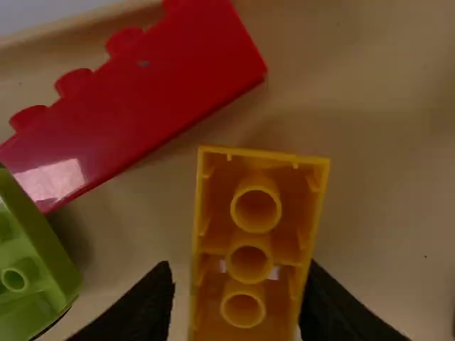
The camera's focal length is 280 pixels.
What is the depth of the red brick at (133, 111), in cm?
6.2
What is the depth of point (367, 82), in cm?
8.4
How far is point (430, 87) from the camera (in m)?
0.082
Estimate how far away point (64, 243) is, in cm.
11.2
